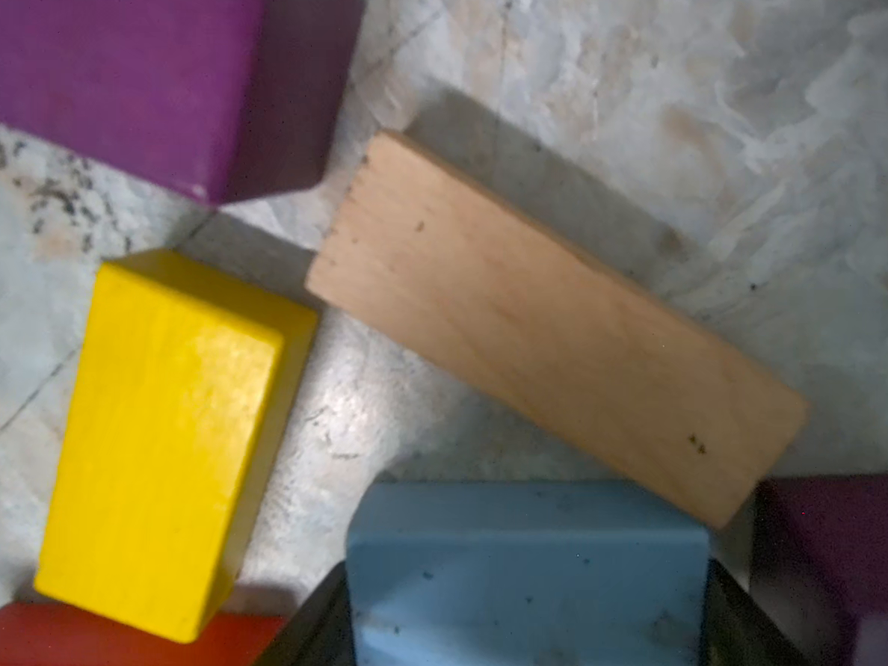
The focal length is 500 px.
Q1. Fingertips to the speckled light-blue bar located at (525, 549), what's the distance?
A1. 1.8 centimetres

